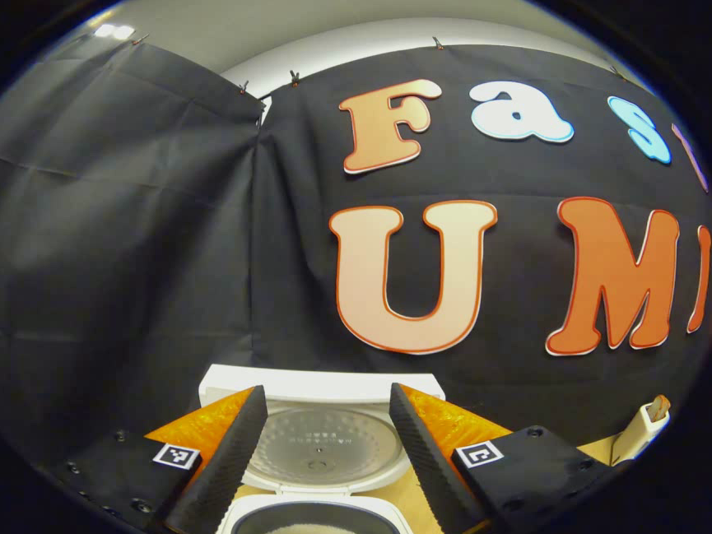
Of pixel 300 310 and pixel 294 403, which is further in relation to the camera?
pixel 300 310

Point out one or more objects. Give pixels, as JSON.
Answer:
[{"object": "toaster", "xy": [639, 433]}]

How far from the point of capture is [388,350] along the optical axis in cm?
50.2

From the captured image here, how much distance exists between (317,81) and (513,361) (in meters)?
1.085

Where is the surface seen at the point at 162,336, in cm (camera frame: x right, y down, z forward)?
(-44.5, 18.5, 47.2)

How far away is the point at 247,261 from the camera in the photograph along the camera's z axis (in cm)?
71.8

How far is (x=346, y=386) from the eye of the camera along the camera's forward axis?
0.217 meters

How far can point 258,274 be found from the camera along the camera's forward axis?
0.704m

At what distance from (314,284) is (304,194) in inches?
10.80

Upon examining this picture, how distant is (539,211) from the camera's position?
1.275ft

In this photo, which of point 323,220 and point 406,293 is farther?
point 323,220

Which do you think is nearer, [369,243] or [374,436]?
[374,436]

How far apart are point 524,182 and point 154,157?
843 mm

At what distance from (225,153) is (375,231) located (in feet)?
1.851

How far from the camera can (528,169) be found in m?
0.400

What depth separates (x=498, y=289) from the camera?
0.420m

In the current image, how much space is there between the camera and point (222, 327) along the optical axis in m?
0.611

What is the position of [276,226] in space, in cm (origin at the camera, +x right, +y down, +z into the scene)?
(-22.3, -13.1, 71.5)
